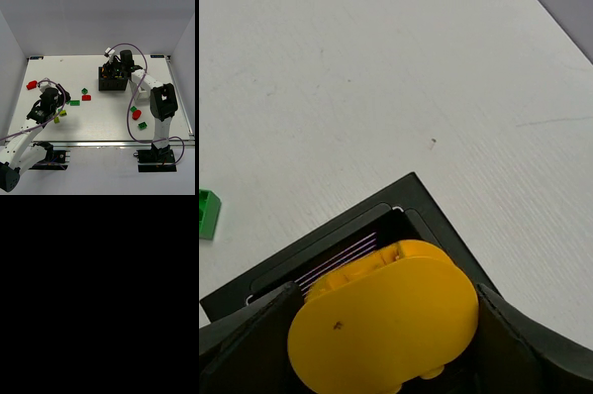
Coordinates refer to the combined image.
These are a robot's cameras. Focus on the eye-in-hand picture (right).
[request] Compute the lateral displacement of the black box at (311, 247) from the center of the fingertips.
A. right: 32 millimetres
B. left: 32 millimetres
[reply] B. left: 32 millimetres
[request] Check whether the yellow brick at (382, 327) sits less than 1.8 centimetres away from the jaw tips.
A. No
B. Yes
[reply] A. No
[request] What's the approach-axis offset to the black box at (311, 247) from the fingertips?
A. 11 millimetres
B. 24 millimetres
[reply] B. 24 millimetres
